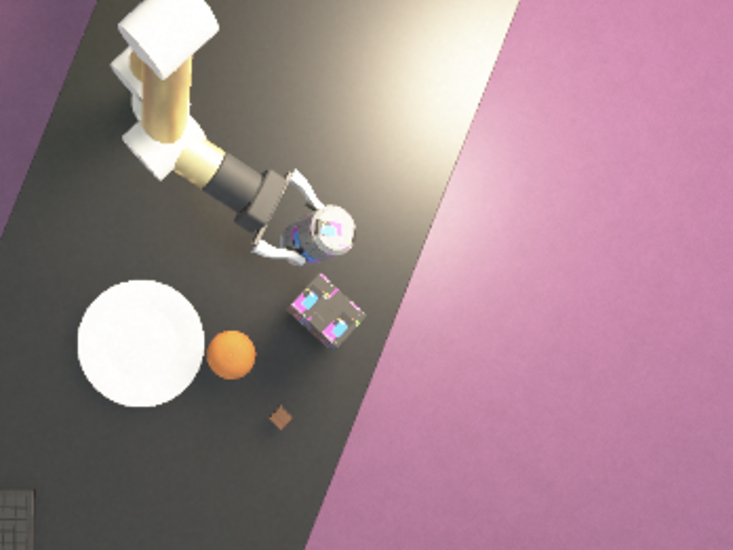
The surface at <133, 281> lies at roughly 1.2 m from the camera.
From where the picture was taken, the jar at <321, 234> is about 1.0 m away.
The depth gap between the surface at <196, 28> and the farther box at <325, 312> is 0.4 m.
The range from the camera to the plate at <140, 344> is 1.2 m.
